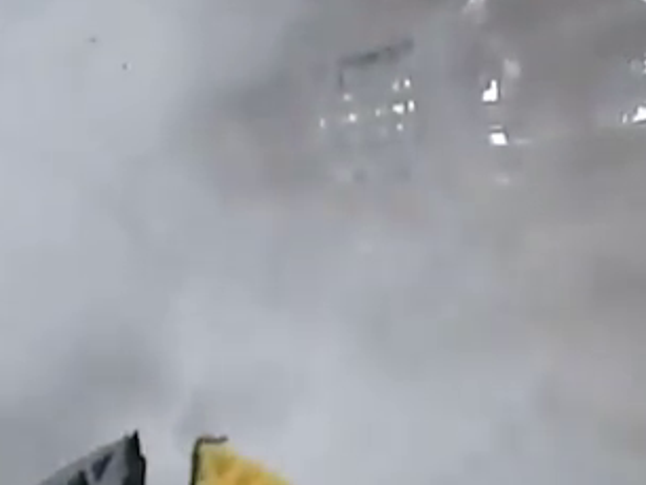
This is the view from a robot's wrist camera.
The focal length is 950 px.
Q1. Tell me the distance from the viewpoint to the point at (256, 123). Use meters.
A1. 0.163 meters

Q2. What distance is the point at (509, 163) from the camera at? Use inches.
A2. 6.4 inches

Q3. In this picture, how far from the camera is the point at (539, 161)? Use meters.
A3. 0.163 meters

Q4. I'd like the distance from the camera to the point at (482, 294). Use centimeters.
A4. 15.6 centimeters

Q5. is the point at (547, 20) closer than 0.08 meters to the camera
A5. No

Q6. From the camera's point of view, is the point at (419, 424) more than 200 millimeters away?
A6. No

